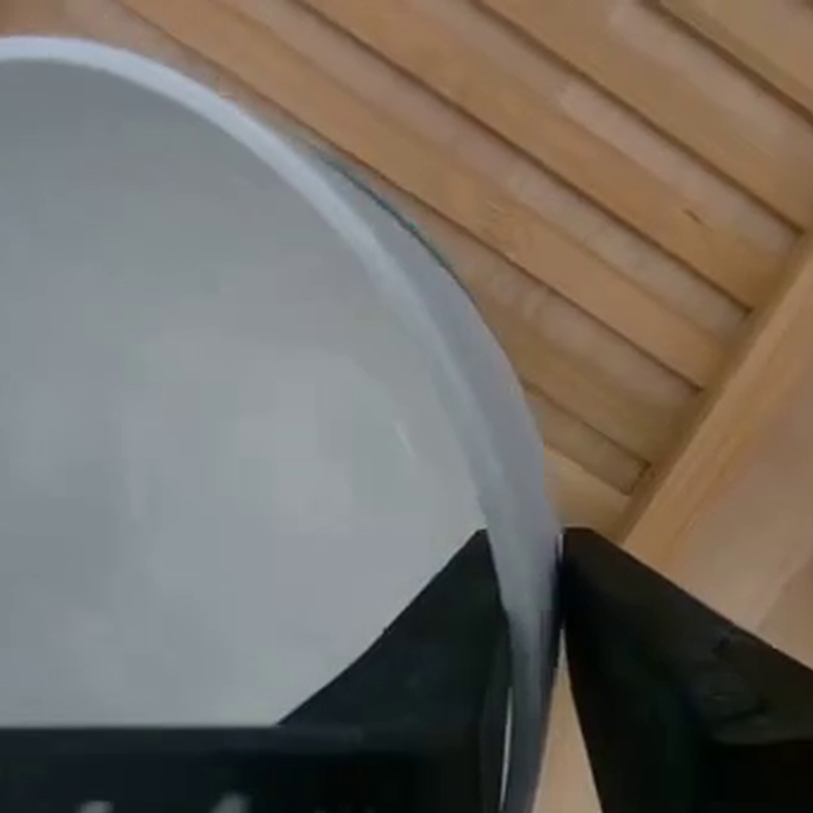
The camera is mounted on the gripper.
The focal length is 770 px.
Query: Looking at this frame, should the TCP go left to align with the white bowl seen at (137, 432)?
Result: yes
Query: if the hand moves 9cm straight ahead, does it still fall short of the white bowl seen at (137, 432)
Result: no
